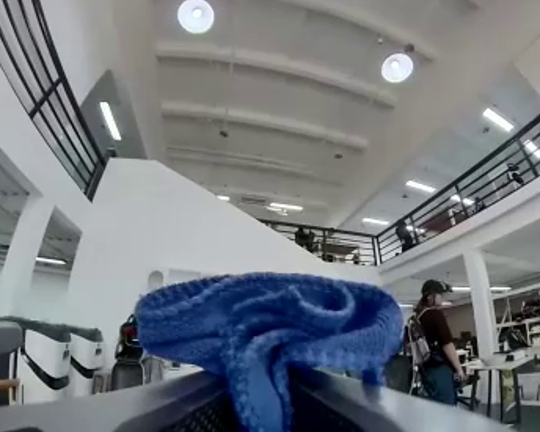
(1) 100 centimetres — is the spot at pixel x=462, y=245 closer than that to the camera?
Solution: nope
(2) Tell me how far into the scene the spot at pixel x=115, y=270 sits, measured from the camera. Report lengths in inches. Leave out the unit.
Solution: 99.4
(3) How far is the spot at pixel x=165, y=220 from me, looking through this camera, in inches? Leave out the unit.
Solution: 118.1
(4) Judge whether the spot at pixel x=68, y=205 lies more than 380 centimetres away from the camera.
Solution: nope
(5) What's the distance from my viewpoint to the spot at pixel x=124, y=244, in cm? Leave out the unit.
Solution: 272.3
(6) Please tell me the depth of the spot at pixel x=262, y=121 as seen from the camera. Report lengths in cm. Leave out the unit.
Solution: 516.2
